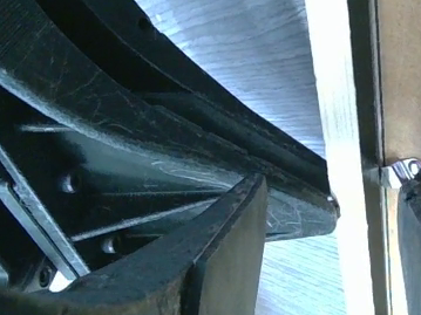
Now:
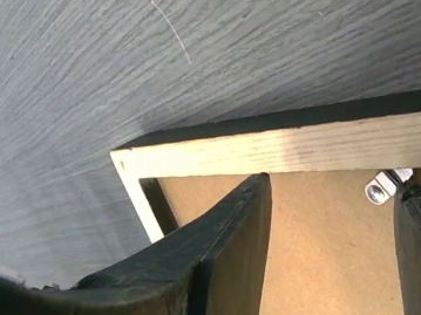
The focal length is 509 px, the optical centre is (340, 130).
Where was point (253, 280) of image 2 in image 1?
on the gripper
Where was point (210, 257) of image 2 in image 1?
on the gripper
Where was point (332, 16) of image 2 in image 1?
out of view
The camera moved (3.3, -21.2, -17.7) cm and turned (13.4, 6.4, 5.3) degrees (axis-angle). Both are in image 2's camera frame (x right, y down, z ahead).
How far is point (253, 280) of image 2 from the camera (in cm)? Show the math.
Match in image 1: it moves with the camera, so can't triangulate
Depth ≈ 11.7 cm
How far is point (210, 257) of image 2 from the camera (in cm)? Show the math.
Match in image 1: it moves with the camera, so can't triangulate
Depth ≈ 8.7 cm
